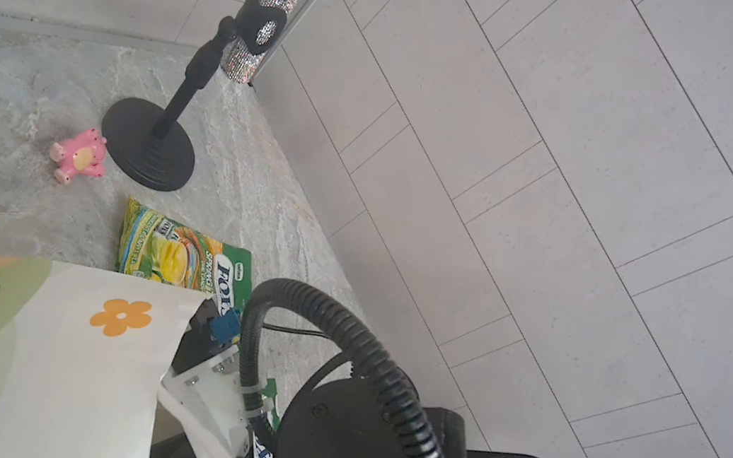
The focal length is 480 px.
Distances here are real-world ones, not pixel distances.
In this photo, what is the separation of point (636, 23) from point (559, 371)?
39.6 cm

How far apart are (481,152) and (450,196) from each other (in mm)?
67

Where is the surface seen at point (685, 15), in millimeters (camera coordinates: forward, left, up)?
(606, -318, 197)

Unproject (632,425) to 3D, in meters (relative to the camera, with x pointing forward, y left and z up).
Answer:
(0.660, -0.340, -0.246)

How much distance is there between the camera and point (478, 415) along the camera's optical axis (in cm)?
74.9

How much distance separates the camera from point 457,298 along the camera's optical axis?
2.442 ft

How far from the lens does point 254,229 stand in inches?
25.08

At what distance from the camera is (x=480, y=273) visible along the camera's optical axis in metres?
0.724

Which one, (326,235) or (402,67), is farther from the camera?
(326,235)

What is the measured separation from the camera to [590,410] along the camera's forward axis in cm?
68.0

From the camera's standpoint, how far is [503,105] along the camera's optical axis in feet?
2.263

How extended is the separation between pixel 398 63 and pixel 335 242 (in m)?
0.271

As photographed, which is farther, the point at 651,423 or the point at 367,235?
the point at 367,235

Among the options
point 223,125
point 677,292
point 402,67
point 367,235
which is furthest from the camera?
point 367,235

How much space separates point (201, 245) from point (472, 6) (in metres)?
0.454

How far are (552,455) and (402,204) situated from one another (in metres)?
0.408

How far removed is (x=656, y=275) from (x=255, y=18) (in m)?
0.534

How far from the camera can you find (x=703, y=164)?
1.998ft

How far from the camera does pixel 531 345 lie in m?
0.704

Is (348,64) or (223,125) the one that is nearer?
(223,125)

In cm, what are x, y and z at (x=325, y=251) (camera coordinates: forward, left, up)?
(74.0, 7.0, -3.7)

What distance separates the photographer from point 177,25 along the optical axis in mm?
710

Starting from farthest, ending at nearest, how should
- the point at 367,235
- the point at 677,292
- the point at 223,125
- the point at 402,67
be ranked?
the point at 367,235, the point at 402,67, the point at 223,125, the point at 677,292
